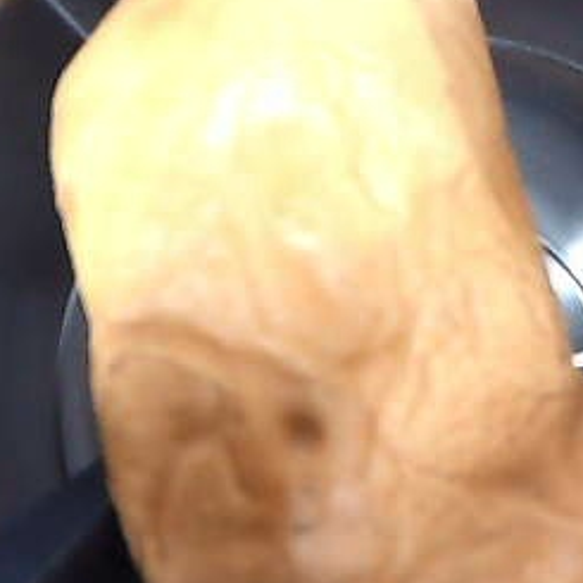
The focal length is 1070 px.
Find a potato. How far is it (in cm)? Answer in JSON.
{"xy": [362, 472], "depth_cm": 9.6}
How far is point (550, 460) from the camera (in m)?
0.10
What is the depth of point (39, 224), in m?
0.14
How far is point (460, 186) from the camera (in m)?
0.10
